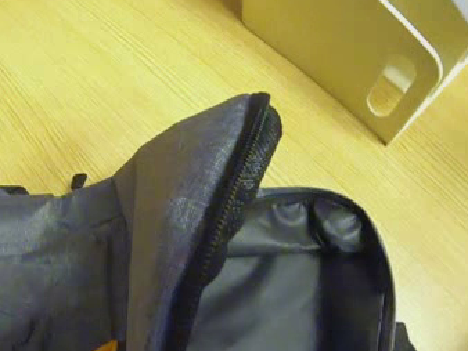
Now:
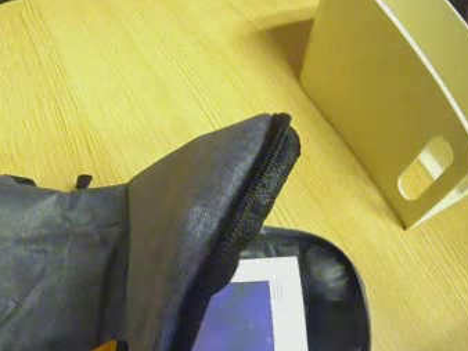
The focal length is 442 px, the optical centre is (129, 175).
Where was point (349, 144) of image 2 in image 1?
[309, 73]
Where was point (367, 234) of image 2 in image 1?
[350, 158]
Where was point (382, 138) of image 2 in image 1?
[340, 62]
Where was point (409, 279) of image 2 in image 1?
[402, 194]
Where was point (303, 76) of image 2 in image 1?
[245, 17]
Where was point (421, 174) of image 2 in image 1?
[389, 89]
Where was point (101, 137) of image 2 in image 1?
[65, 129]
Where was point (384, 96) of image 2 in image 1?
[331, 25]
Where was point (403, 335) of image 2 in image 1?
[411, 248]
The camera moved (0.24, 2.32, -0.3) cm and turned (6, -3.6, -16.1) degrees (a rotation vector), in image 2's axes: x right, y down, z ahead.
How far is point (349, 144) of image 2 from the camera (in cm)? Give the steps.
Same point in image 1: (309, 73)
Lens distortion: too large to triangulate
Estimated depth ≈ 40.4 cm
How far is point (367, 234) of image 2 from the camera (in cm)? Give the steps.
Same point in image 1: (350, 158)
Lens distortion: too large to triangulate
Estimated depth ≈ 35.6 cm
